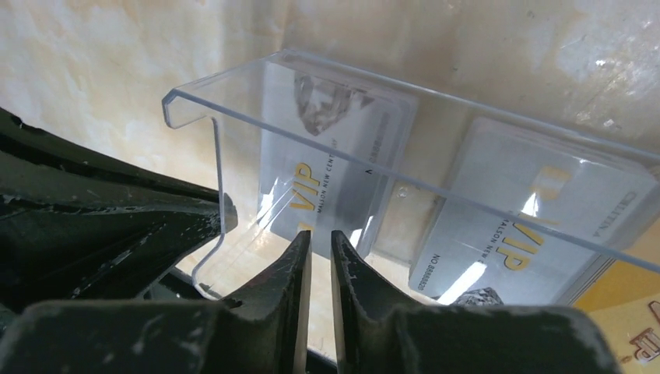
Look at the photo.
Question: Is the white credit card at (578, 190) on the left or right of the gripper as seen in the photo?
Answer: right

